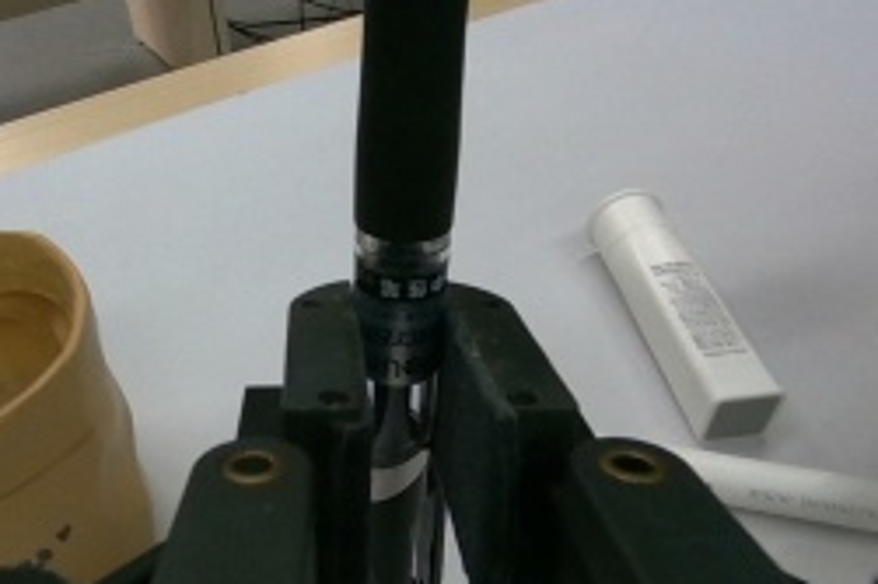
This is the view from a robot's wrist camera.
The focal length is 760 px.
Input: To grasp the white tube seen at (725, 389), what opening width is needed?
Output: 23 millimeters
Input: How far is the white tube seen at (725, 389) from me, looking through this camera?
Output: 200 millimeters
